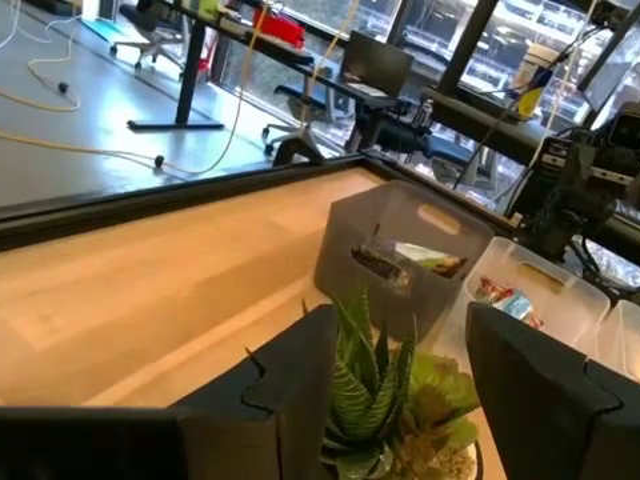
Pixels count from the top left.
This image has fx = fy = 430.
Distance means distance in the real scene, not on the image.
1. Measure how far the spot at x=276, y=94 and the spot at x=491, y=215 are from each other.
301 cm.
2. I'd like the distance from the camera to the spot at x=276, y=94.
351 cm.
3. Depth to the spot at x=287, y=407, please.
6 cm.
